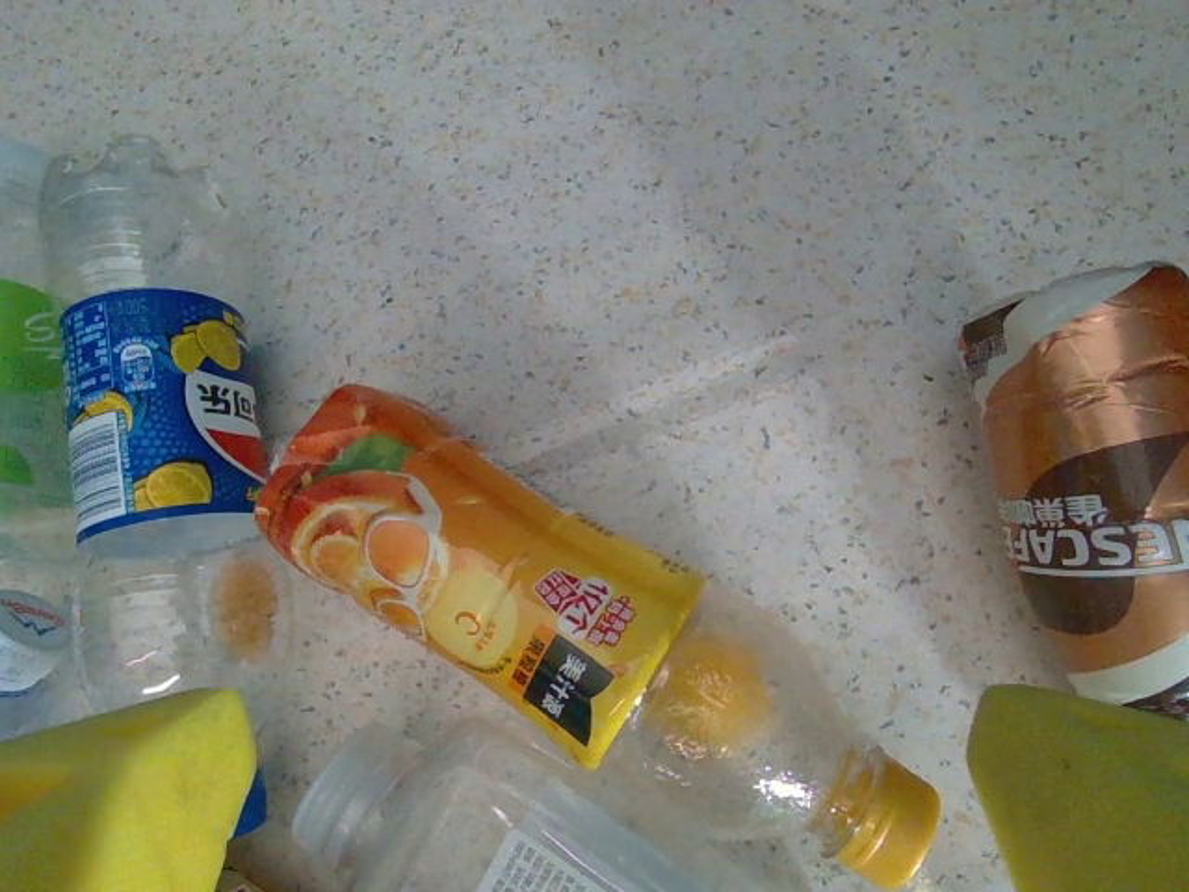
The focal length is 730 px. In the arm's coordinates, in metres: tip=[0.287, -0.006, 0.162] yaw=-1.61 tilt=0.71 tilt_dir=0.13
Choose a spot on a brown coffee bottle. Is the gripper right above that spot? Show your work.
Brown coffee bottle: at (1097, 504)
Where the gripper would land: (658, 677)
Error right in the picture ≈ 0.110 m
Error up in the picture ≈ 0.040 m
Picture right, in the arm's axes = (cos(yaw), sin(yaw)) = (cos(-1.61), sin(-1.61)) = (-0.039, -0.999)
Picture up, in the arm's axes = (-sin(yaw), cos(yaw)) = (0.999, -0.039)
Move = error right × picture right + error up × picture up = 0.110 × (-0.039, -0.999) + 0.040 × (0.999, -0.039) = (0.036, -0.111) m
Goal = tip + move = (0.287, -0.006) + (0.036, -0.111) = (0.323, -0.117) m
Distance to move = √(0.036² + (-0.111)²) = 0.117 m
Lined up (within 0.02 m)? 0.117 ≥ 0.02, so no
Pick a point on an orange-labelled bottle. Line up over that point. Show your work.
Orange-labelled bottle: at (541, 616)
Where the gripper would land: (658, 677)
Error right in the picture ≈ -0.030 m
Error up in the picture ≈ 0.015 m
Picture right, in the arm's axes = (cos(yaw), sin(yaw)) = (cos(-1.61), sin(-1.61)) = (-0.039, -0.999)
Picture up, in the arm's axes = (-sin(yaw), cos(yaw)) = (0.999, -0.039)
Move = error right × picture right + error up × picture up = -0.030 × (-0.039, -0.999) + 0.015 × (0.999, -0.039) = (0.016, 0.029) m
Goal = tip + move = (0.287, -0.006) + (0.016, 0.029) = (0.303, 0.023) m
Distance to move = √(0.016² + 0.029²) = 0.033 m
Lined up already (within 0.02 m)? 0.033 ≥ 0.02, so no
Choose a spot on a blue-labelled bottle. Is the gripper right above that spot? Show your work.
Blue-labelled bottle: at (158, 419)
Where the gripper would land: (658, 677)
Error right in the picture ≈ -0.153 m
Error up in the picture ≈ 0.076 m
Picture right, in the arm's axes = (cos(yaw), sin(yaw)) = (cos(-1.61), sin(-1.61)) = (-0.039, -0.999)
Picture up, in the arm's axes = (-sin(yaw), cos(yaw)) = (0.999, -0.039)
Move = error right × picture right + error up × picture up = -0.153 × (-0.039, -0.999) + 0.076 × (0.999, -0.039) = (0.082, 0.150) m
Goal = tip + move = (0.287, -0.006) + (0.082, 0.150) = (0.369, 0.144) m
Distance to move = √(0.082² + 0.150²) = 0.171 m
Lined up (within 0.02 m)? 0.171 ≥ 0.02, so no
